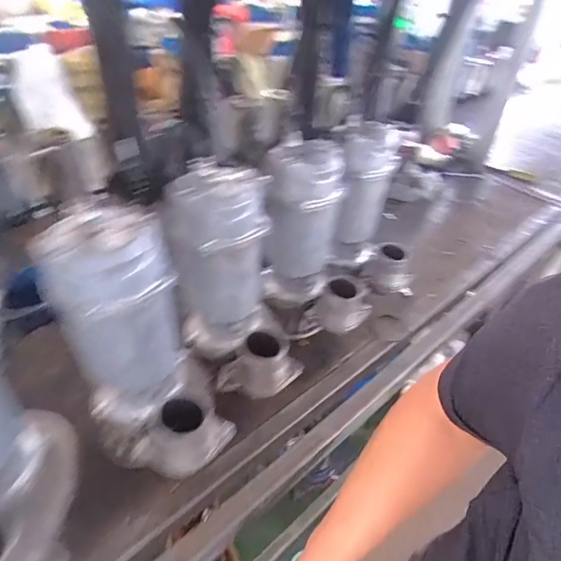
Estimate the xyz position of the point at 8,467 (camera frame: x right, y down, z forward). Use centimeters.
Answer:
(-35.2, 24.3, 51.7)

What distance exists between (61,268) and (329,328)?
1.595ft

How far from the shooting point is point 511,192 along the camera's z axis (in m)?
1.489

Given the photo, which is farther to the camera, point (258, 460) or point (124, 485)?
point (258, 460)

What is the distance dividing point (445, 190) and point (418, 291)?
621 millimetres

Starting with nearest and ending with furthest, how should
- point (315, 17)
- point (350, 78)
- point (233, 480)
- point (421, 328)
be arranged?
point (233, 480)
point (315, 17)
point (421, 328)
point (350, 78)

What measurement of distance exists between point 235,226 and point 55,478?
407 mm

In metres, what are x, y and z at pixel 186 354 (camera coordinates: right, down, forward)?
(-0.169, 0.133, 0.708)

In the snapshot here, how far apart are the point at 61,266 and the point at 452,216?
127.9 centimetres

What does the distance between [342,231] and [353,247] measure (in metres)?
0.053

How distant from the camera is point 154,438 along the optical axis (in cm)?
51.6

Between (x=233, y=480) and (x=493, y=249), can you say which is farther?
(x=493, y=249)

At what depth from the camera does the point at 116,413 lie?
601mm

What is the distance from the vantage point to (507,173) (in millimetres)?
1570

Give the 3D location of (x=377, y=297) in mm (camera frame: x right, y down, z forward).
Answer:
(238, 41, 949)

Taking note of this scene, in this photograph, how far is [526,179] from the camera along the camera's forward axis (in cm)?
155.4

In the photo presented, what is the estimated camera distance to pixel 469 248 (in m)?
1.175

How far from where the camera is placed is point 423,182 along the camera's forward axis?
1427 mm

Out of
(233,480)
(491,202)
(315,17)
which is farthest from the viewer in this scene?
(491,202)

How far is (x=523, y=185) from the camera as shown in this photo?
5.006 feet

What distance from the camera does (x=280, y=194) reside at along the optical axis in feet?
2.182

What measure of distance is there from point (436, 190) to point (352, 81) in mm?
558

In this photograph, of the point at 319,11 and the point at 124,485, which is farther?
the point at 319,11
